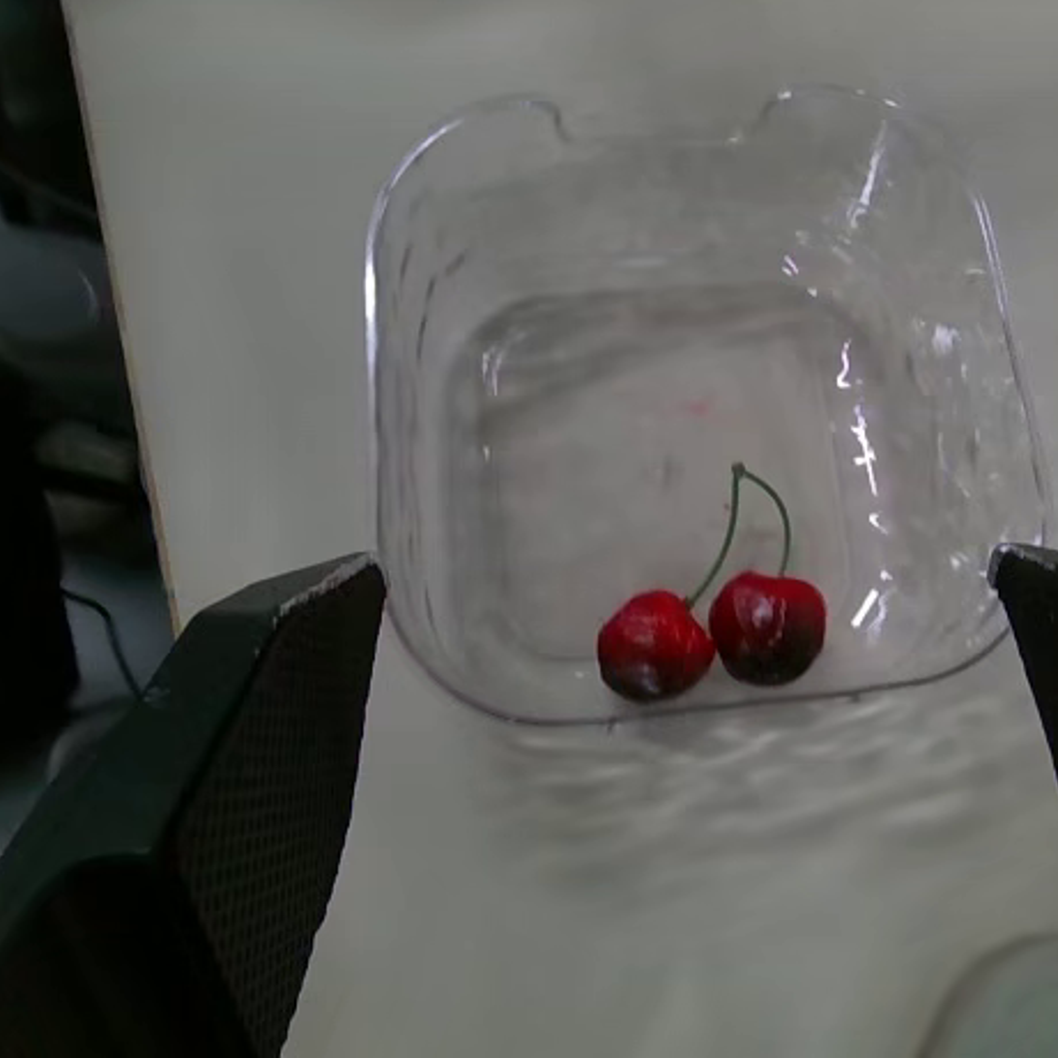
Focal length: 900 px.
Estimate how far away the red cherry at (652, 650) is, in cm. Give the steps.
Physical size ≈ 3.0 cm
Edge pixels: (614, 689), (692, 611)
Size in the image = √((692 - 614)² + (689 - 611)²) = 110 px
Distance from the camera = focal length · physical size / size in the image = 900 · 3.0 / 110 = 24.5 cm
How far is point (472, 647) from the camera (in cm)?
25.8
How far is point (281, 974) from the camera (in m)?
0.068
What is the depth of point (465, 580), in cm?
26.4
